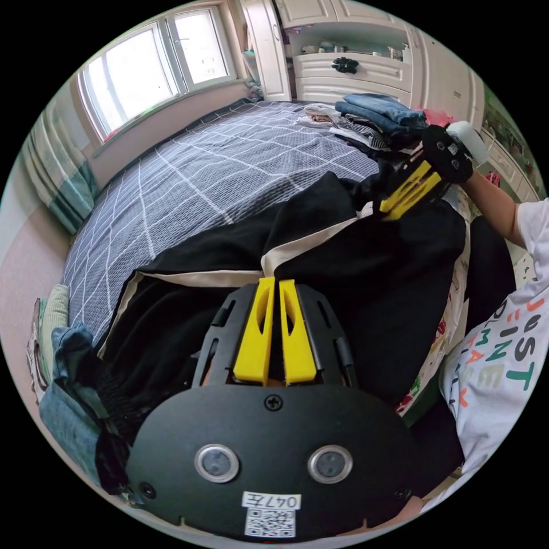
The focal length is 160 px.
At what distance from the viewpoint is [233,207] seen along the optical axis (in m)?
0.365

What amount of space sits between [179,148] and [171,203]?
85.0cm

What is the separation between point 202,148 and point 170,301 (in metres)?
0.905

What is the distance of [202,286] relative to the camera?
240mm

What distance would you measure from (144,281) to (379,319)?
43.9 cm

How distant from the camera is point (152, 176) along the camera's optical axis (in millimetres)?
618

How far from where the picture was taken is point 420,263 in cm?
23.4

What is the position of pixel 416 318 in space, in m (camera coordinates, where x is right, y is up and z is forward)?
(0.227, -0.065, 0.197)

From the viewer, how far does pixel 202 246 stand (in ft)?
0.913

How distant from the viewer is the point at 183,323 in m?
0.220

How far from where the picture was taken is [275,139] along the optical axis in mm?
574

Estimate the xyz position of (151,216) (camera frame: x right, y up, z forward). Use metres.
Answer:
(-0.405, 0.201, 0.408)

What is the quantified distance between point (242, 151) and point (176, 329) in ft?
2.321

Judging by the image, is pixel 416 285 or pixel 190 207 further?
pixel 190 207

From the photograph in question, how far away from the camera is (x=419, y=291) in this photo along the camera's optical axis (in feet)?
0.707

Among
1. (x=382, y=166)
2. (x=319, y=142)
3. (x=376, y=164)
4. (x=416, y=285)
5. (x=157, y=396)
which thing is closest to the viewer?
(x=157, y=396)

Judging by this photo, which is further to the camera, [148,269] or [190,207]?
[190,207]

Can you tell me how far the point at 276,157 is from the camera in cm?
48.8

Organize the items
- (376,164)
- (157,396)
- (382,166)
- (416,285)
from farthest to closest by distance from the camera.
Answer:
(376,164) > (382,166) > (416,285) > (157,396)

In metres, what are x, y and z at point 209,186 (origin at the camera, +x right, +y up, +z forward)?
(-0.211, 0.291, 0.436)

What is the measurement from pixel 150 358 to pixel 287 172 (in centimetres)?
55.6

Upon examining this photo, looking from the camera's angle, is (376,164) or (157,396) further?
(376,164)

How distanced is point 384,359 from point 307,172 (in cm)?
48.4
